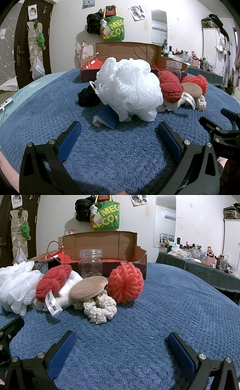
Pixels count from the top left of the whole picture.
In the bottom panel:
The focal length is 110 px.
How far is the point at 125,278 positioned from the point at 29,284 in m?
0.14

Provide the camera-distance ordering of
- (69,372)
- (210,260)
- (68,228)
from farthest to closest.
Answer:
(68,228) > (210,260) > (69,372)

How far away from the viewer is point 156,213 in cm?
108.9

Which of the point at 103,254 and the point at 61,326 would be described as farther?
the point at 103,254

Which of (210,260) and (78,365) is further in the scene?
(210,260)

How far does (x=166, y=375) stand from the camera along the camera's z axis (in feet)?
0.21

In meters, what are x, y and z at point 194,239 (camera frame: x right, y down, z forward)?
(1.063, -0.793, 1.185)

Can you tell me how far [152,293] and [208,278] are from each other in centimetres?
90.8

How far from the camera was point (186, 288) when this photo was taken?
9.23 inches

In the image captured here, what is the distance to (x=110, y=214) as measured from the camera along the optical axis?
99.6 centimetres

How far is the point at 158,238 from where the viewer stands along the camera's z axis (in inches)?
48.68

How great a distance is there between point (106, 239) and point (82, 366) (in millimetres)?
486

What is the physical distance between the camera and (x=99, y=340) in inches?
3.83

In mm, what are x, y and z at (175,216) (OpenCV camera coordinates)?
(730, -1039, 1079)

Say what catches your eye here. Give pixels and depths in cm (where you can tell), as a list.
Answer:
- red-orange mesh scrubber (126, 282)
- cream crocheted scrunchie (100, 308): 12.2 cm
- clear plastic jar (90, 263)
- red knitted cap (53, 282): 12.3 cm
- open cardboard box (103, 248)

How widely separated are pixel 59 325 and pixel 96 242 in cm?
44.0

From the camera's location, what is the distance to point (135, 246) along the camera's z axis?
1.418 ft

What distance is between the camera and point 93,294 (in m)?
0.12
